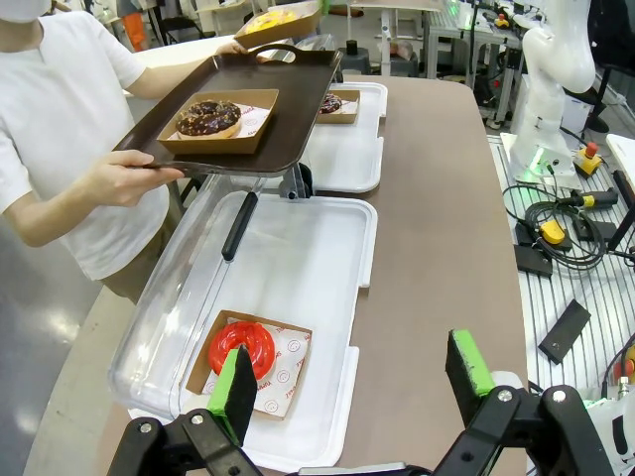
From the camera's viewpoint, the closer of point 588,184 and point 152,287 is point 152,287.
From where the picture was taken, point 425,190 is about 26.7 in away.
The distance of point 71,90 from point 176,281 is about 15.4 in.
